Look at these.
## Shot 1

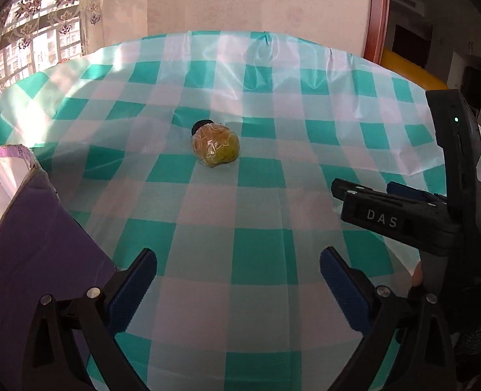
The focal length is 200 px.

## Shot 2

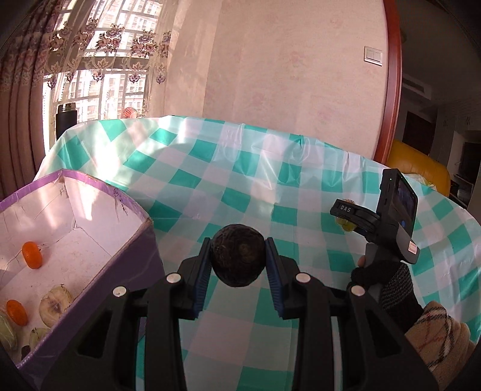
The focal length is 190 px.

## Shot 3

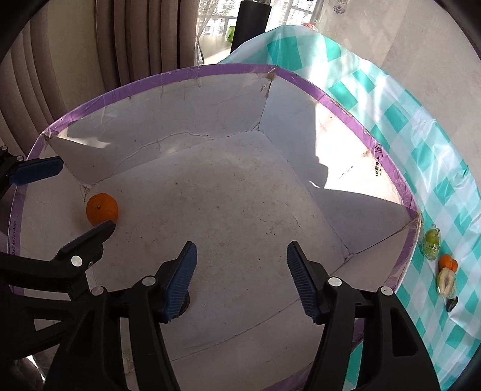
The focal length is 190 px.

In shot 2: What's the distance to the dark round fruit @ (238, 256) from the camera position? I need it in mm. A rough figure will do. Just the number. 100
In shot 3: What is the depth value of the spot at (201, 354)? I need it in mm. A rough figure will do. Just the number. 129
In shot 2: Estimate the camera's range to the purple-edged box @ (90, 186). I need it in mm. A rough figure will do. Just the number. 191
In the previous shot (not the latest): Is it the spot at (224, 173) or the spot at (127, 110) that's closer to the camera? spot at (224, 173)
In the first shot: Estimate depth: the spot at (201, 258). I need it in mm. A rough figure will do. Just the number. 166
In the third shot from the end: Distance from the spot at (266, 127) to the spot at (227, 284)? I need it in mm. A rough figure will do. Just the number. 263
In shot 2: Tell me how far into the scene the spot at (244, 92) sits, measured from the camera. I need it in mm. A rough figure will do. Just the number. 912
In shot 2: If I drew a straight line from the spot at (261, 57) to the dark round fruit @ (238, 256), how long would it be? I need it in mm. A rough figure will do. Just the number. 1045
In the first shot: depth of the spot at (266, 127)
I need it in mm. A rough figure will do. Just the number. 327
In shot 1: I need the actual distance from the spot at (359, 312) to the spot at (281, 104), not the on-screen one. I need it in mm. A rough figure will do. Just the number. 354
